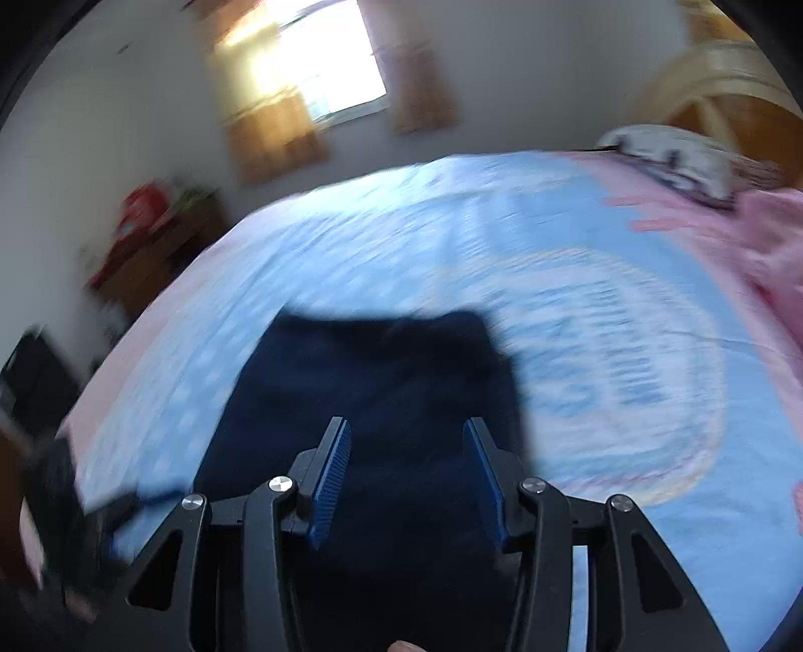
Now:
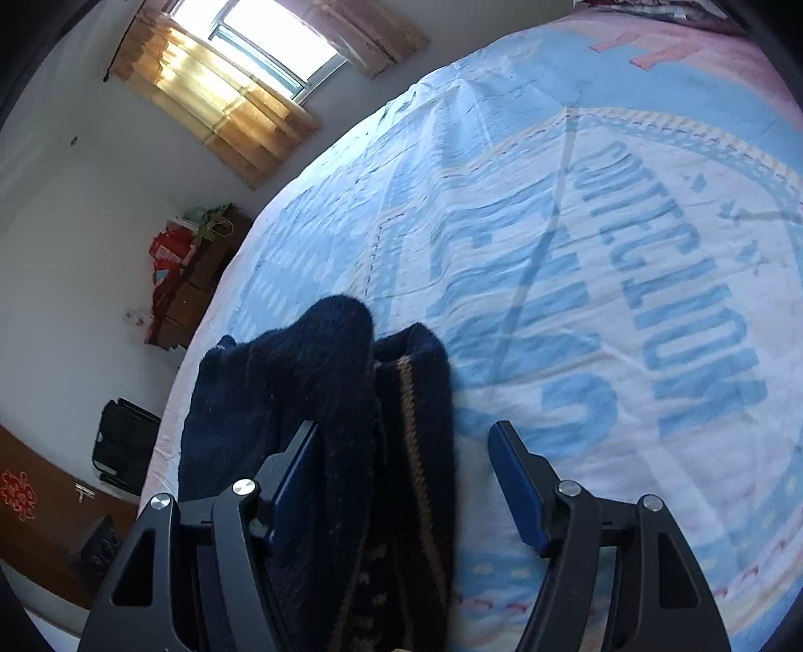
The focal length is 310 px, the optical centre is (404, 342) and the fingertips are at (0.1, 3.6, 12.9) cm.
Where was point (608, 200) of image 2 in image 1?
[598, 310]
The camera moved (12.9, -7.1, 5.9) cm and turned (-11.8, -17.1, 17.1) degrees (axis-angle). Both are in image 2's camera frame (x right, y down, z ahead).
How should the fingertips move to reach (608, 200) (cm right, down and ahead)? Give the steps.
Same point in image 1: (598, 310)
Lens distortion: too large to triangulate
Depth by eye ≈ 12.4 cm
Right of the camera ≈ 10.7 cm
Down from the camera ≈ -7.5 cm
From the fingertips = (right, down, depth) − fingertips = (10.7, -7.5, 12.4) − (0.1, 3.6, 12.9) = (10.6, -11.1, -0.5) cm
Between the fingers? no
